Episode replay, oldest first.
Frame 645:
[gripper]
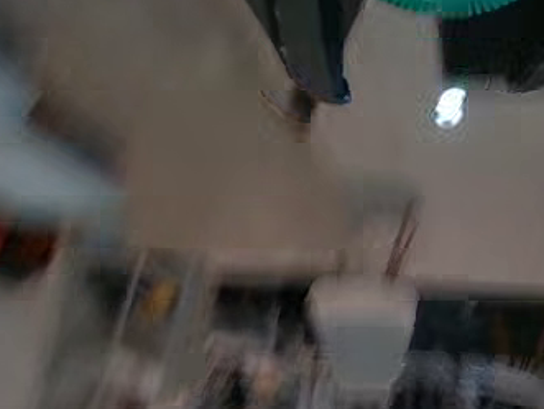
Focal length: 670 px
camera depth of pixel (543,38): 2.7 inches
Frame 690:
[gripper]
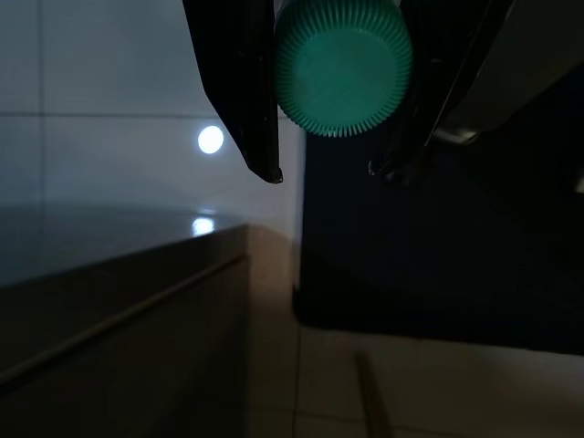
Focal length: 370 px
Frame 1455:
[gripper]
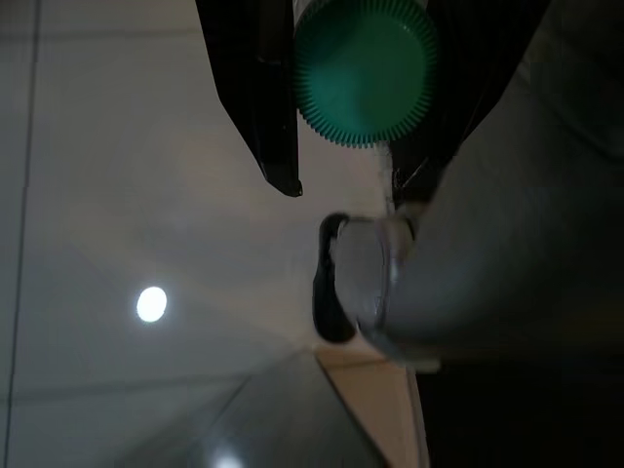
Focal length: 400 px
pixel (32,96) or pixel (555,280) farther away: pixel (32,96)
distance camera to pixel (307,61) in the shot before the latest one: 2.9 inches
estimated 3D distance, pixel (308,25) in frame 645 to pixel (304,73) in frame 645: 0.3 inches
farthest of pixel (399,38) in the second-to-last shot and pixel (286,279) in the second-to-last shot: pixel (286,279) in the second-to-last shot
